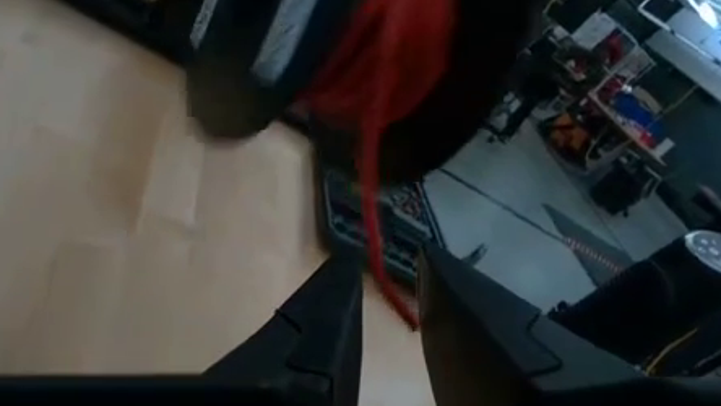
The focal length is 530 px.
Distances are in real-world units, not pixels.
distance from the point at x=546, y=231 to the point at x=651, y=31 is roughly 270.7 centimeters
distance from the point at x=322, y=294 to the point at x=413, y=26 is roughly 4.4 centimeters
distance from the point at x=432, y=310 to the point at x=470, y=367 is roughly 1.7 centimeters
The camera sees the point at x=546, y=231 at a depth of 408.5 centimeters.
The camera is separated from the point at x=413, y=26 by 8.3 centimeters.
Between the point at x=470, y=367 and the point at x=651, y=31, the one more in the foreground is the point at x=470, y=367.
